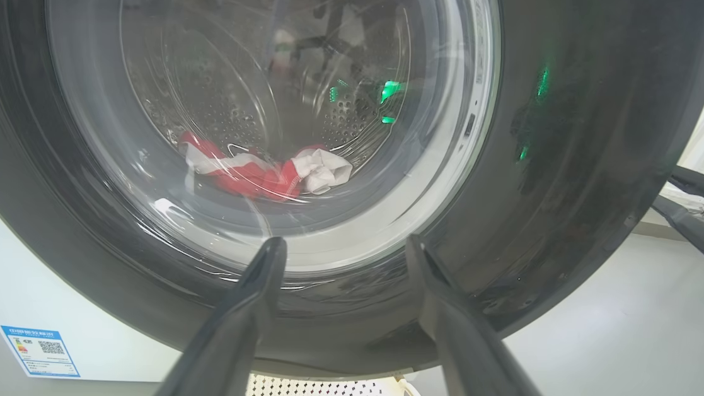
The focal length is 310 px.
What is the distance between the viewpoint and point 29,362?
0.374 m

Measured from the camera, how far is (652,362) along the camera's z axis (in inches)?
29.84

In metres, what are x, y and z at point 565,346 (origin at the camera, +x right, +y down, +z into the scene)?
(0.540, 0.375, 0.745)

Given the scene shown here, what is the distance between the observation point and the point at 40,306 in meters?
0.330

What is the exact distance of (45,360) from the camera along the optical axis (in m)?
0.375

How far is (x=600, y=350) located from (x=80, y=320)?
42.93 inches

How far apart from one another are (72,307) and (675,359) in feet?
4.414

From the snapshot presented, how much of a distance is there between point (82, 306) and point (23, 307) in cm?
6.9

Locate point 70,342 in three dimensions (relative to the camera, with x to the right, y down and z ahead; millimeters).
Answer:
(-365, 187, 364)

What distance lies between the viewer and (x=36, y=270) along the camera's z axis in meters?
0.307

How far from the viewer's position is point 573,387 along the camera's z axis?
63.7 cm

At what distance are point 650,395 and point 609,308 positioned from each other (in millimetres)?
329

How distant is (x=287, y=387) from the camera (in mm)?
439

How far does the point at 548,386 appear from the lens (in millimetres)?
627

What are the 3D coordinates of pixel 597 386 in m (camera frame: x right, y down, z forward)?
(0.557, 0.428, 0.653)

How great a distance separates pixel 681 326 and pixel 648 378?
0.397 m

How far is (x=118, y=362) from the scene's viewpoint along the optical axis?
39.6 cm
